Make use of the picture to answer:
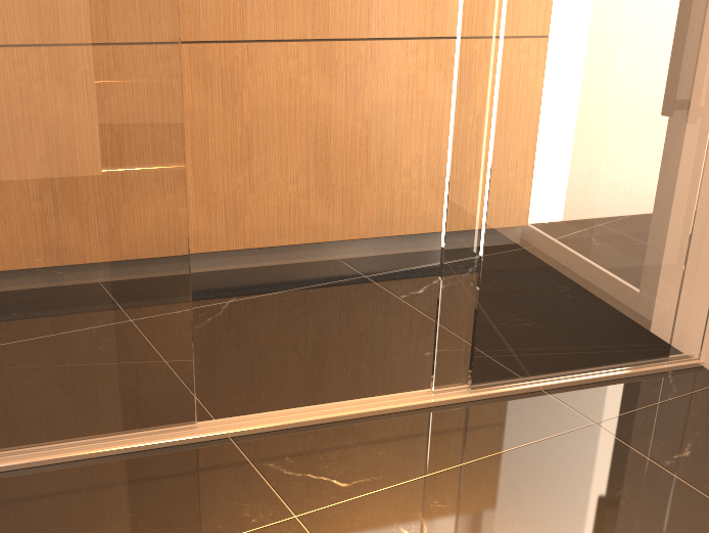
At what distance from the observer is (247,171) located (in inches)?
143

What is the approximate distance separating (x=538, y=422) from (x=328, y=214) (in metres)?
1.46

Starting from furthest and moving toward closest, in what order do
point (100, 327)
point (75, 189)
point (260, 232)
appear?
point (260, 232) → point (100, 327) → point (75, 189)

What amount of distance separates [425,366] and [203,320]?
0.85 meters

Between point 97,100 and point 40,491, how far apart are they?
1.00m

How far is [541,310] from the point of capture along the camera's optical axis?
9.18ft

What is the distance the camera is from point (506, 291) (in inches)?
107

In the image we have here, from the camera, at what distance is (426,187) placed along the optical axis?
12.9ft

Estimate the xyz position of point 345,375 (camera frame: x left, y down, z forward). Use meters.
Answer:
(0.03, 0.36, 2.94)

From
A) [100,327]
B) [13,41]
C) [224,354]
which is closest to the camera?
[13,41]

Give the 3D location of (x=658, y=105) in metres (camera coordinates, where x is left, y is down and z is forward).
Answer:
(-0.88, -0.47, 2.68)

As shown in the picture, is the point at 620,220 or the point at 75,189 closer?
the point at 75,189

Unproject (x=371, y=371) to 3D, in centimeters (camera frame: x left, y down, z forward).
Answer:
(-6, 35, 298)

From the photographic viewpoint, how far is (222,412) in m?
2.70

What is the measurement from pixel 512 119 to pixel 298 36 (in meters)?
1.27

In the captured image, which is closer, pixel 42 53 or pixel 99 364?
pixel 42 53

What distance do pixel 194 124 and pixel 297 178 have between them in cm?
48

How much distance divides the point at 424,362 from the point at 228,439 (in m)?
0.79

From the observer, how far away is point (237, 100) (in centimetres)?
352

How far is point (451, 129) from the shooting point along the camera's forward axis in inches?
99.5

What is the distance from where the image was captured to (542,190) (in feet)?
8.69

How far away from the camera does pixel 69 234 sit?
2256 mm

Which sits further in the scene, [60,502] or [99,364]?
[99,364]
